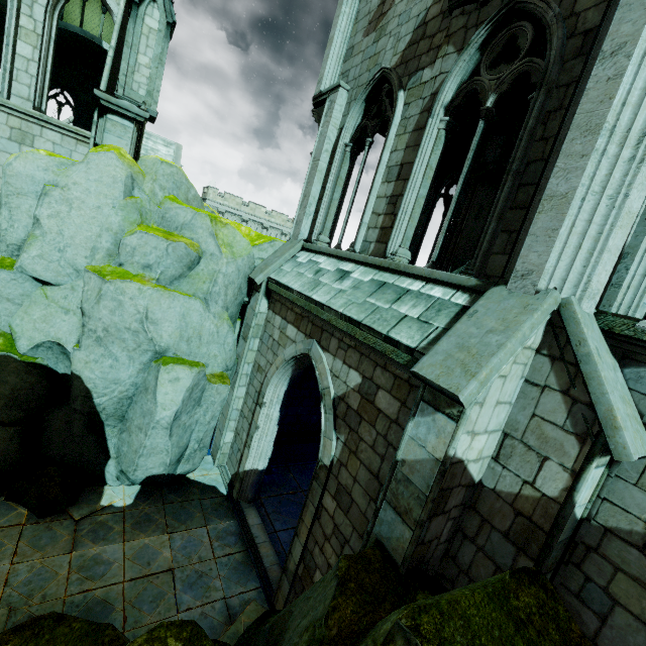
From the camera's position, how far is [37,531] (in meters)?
6.92

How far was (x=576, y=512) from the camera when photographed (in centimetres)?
387

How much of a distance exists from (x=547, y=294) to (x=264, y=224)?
4677 cm

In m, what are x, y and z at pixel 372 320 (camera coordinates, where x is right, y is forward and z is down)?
(0.85, 5.49, -0.04)

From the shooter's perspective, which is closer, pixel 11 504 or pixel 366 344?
pixel 366 344

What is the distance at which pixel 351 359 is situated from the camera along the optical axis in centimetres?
605

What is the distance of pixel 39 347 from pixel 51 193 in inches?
146

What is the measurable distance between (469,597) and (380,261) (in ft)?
17.1

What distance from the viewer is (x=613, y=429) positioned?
339cm

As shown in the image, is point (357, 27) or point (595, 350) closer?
point (595, 350)

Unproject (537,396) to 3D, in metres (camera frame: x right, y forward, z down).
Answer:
(2.69, 4.05, 0.92)

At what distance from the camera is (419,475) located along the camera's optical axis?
162 inches

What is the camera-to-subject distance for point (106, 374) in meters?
7.62

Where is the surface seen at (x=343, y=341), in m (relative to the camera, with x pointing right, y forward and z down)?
(0.41, 6.33, 0.37)

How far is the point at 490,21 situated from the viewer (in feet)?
17.6

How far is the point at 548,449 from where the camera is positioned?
3.88m

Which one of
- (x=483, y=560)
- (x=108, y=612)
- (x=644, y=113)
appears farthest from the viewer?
(x=108, y=612)

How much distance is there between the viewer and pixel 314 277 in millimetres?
7773

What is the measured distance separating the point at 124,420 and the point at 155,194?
5968 mm

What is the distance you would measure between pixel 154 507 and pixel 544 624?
8.61 m

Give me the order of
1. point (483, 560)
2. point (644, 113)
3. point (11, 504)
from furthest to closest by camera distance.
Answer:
point (11, 504)
point (483, 560)
point (644, 113)

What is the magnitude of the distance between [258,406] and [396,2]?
10679mm

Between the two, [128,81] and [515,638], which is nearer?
[515,638]
